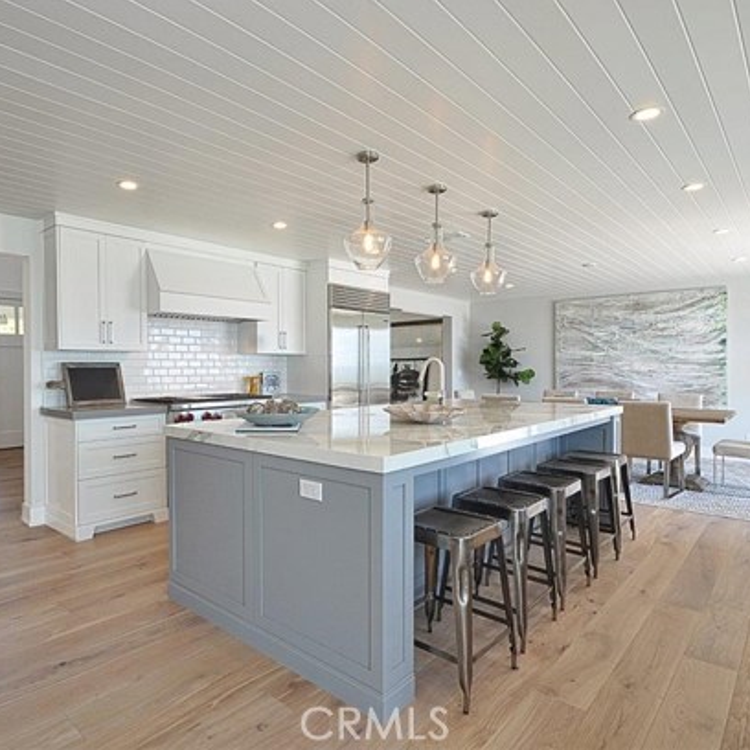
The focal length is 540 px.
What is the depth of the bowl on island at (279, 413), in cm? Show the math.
Endpoints: (242, 412), (316, 412)
True span ≈ 35.1 cm
Span in the image = 316 - 242 = 74 px
Distance from the camera = focal length × true span / span in the image = 540 × 35.1 / 74 = 256.1 cm
